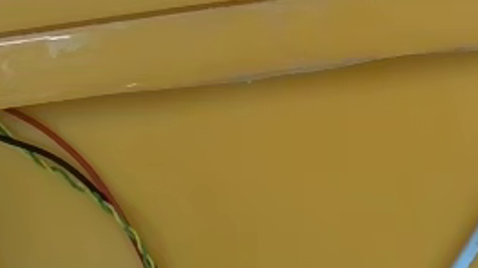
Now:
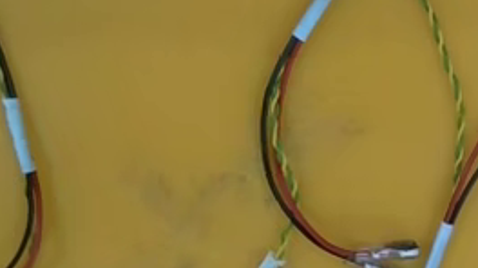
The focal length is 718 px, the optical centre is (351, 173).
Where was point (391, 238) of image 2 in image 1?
out of view
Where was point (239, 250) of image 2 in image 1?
out of view
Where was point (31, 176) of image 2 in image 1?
out of view
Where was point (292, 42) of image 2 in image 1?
out of view
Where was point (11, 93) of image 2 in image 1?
out of view
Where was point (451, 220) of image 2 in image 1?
out of view
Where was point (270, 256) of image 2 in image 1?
out of view
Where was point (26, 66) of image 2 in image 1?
out of view
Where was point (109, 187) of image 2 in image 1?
out of view
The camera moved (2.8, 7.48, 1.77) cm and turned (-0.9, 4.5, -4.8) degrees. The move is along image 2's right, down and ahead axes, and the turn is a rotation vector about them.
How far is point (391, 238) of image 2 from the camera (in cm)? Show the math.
Match in image 1: out of view, so can't triangulate
Depth ≈ 24.6 cm
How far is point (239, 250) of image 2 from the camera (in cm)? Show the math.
Match in image 1: out of view, so can't triangulate
Depth ≈ 24.6 cm
